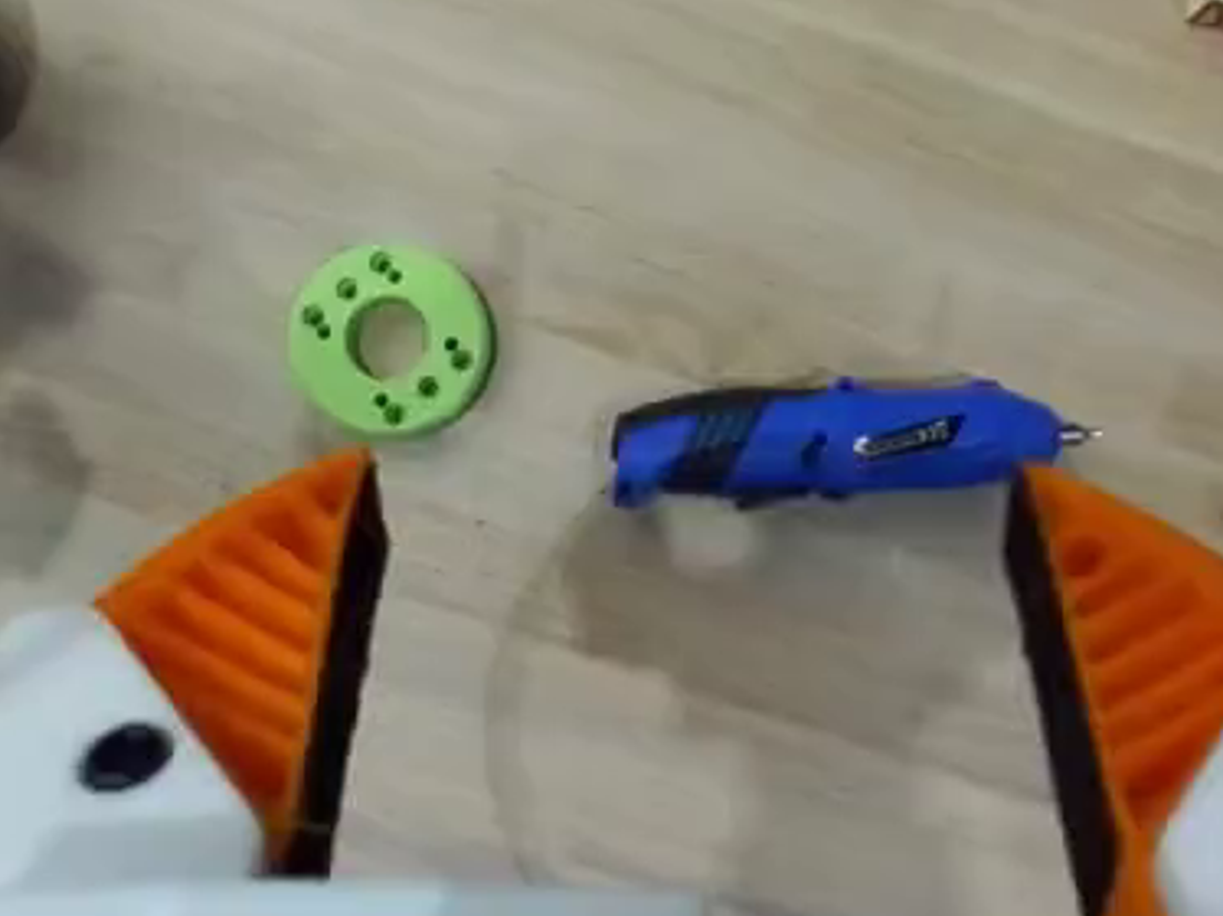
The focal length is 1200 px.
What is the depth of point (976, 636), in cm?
56.4
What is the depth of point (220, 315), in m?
0.551
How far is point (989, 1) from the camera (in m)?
0.584
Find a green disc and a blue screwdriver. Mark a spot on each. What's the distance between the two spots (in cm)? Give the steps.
Green disc: pixel (413, 404), depth ≈ 53.4 cm
Blue screwdriver: pixel (753, 443), depth ≈ 52.3 cm
Gap in the image plane ≈ 15.2 cm
Depth gap = 53.4 - 52.3 = 1.1 cm
Straight-line distance = √(gap in the image plane² + depth gap²) = √(15.2² + 1.1²) = 15.2 cm
